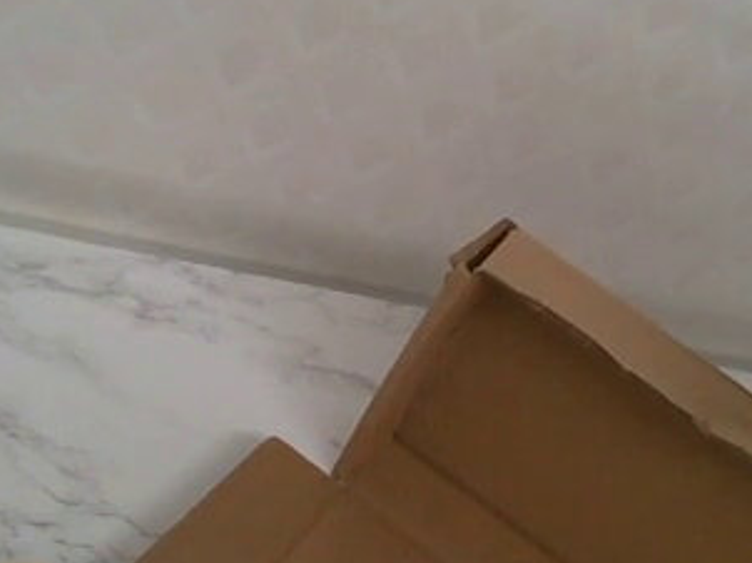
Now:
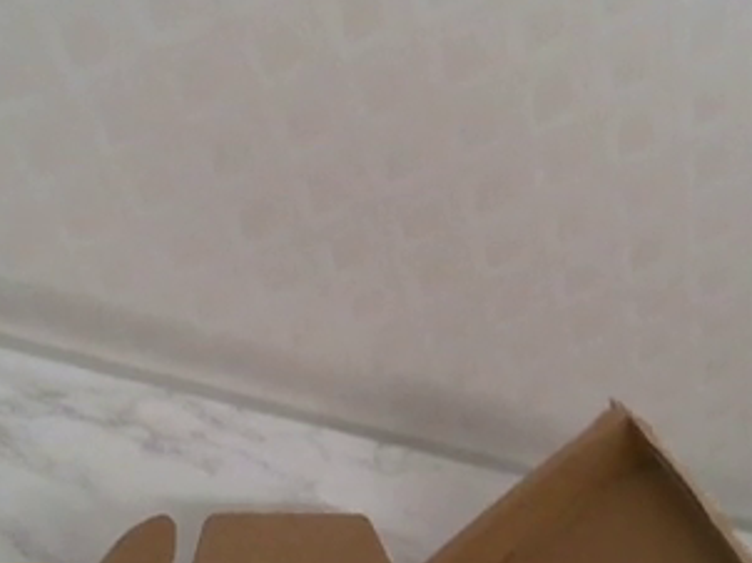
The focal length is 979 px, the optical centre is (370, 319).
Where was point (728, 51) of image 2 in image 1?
out of view
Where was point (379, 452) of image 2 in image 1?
[389, 311]
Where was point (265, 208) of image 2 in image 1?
[247, 46]
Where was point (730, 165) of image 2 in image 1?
out of view
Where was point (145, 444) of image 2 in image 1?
[136, 314]
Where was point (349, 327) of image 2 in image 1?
[349, 178]
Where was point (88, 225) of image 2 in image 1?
[53, 77]
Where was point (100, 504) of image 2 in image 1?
[90, 379]
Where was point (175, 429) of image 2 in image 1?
[168, 297]
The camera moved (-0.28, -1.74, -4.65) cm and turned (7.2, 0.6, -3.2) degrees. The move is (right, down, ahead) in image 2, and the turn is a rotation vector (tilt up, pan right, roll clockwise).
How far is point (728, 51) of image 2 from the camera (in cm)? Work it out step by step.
Same point in image 1: out of view, so can't triangulate
Estimated depth ≈ 57.3 cm
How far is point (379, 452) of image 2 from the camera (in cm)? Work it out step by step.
Same point in image 1: (389, 311)
Lens distortion: small
Corrected for the turn = (389, 311) rotated by (-7.2, -0.6, 3.2) degrees = (376, 435)
Parallax in y = 435 - 452 = -17 px
Pixels from centre = 435 - 319 = 116 px
Depth = (focal length × move down - pixels from centre × move ahead) / parallax = (979 × (-1.74) - 116 × (-4.65)) / (-17) = (-1703.46 - (-539.4)) / (-17) = -1164.06 / (-17) = 68.5 cm
